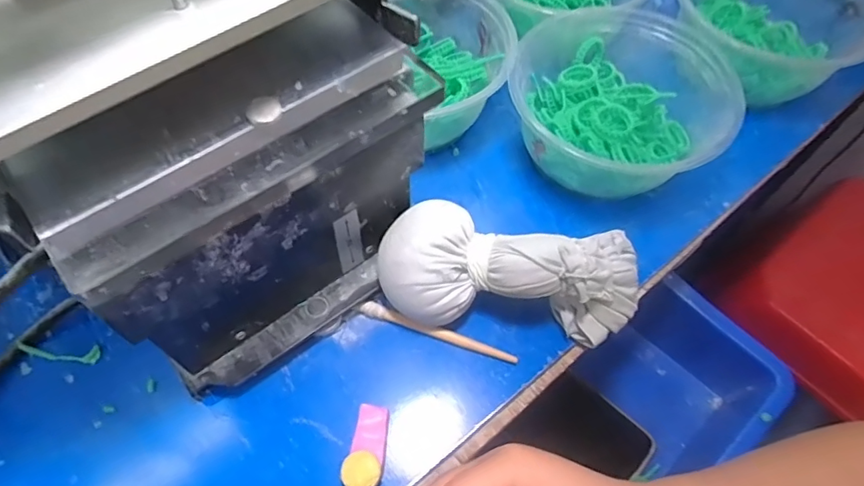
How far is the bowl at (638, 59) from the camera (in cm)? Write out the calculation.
Edge pixels: (510, 98), (745, 98)
True size ≈ 15.3 cm
Apparent size = 745 − 510 = 235 px
Focal length ≈ 520 px
Distance from the camera = focal length × true size / apparent size = 520 × 15.3 / 235 = 33.9 cm
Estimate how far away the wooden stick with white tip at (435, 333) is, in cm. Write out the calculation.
Edge pixels: (362, 306), (517, 358)
True size ≈ 9.4 cm
Apparent size = √((517 − 362)² + (358 − 306)²) = 163 px
Distance from the camera = focal length × true size / apparent size = 520 × 9.4 / 163 = 30.0 cm
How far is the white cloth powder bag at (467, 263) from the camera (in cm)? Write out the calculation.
Edge pixels: (376, 253), (639, 296)
True size ≈ 14.8 cm
Apparent size = √((639 − 376)² + (296 − 253)²) = 266 px
Distance from the camera = focal length × true size / apparent size = 520 × 14.8 / 266 = 28.9 cm
